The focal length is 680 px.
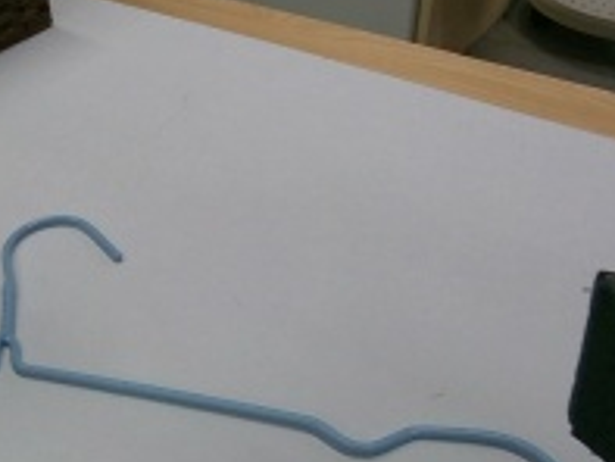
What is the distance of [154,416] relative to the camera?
257 mm

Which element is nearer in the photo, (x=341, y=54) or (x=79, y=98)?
(x=79, y=98)

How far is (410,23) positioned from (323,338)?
138.2 cm

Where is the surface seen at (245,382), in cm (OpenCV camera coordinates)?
(-2.6, 6.1, 27.2)

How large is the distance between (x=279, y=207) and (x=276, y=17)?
0.934 ft

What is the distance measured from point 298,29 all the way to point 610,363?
20.07 inches

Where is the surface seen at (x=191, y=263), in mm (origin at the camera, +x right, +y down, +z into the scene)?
(-56, 16, 324)

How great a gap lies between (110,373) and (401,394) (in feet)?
0.384

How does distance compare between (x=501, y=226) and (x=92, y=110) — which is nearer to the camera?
(x=501, y=226)

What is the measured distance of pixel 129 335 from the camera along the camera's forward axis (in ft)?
0.944

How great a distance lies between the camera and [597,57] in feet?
5.874

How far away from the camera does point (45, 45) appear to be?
50.7 centimetres

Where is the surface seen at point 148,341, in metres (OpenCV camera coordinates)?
(-0.069, 0.048, 0.285)

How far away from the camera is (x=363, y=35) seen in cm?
55.9

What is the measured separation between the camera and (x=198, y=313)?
0.299 metres

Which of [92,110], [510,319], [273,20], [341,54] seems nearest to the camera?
[510,319]

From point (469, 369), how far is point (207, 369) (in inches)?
4.13

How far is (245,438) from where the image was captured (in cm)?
25.1

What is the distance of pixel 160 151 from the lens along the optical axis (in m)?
0.397

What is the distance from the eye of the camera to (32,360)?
0.274 m

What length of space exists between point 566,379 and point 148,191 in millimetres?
221

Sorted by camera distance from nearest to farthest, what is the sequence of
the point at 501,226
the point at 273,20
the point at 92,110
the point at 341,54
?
1. the point at 501,226
2. the point at 92,110
3. the point at 341,54
4. the point at 273,20

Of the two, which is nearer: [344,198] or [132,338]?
[132,338]
